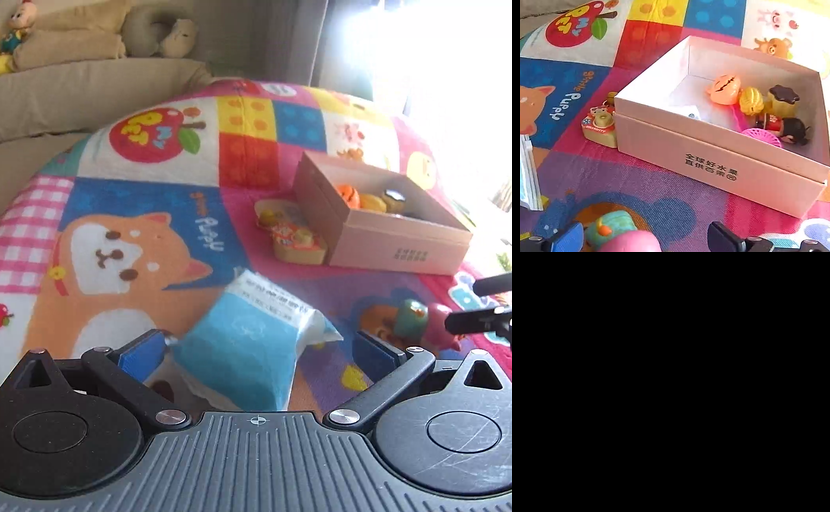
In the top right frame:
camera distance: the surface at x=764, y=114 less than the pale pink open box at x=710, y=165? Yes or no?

No.

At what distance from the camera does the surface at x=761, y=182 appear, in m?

0.211 metres.

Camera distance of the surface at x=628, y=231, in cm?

16.7 centimetres.

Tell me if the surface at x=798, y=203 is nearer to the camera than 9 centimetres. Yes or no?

No.

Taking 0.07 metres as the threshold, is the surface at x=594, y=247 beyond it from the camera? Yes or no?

Yes.

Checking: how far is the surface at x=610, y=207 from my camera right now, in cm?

21.9 centimetres.

